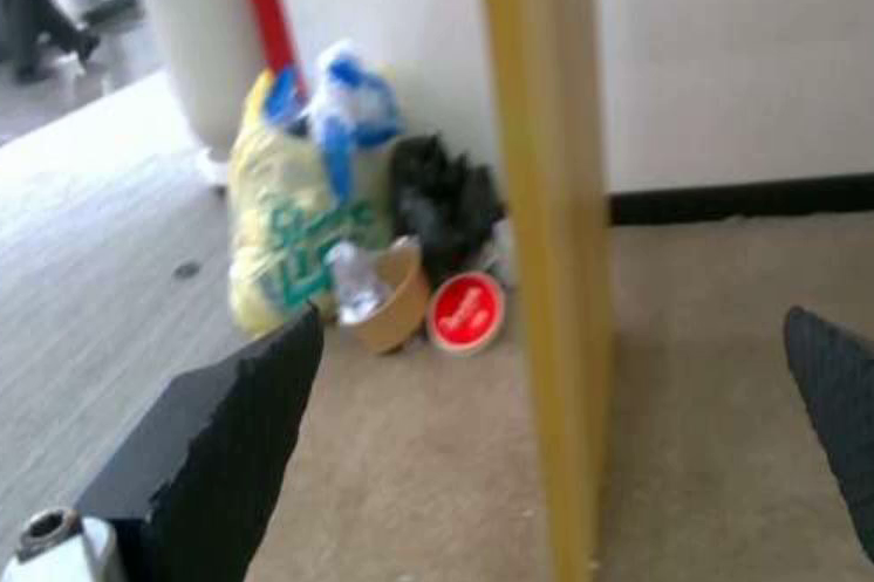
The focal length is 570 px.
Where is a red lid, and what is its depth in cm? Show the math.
Position in the image: (468, 306)
Edge pixels: (428, 313), (503, 313)
Apparent size = 503 - 428 = 75 px
True size ≈ 12.0 cm
Distance from the camera = focal length × true size / apparent size = 570 × 12.0 / 75 = 91.2 cm
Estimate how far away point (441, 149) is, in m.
1.007
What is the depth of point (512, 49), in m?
0.325
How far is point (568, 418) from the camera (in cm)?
44.1
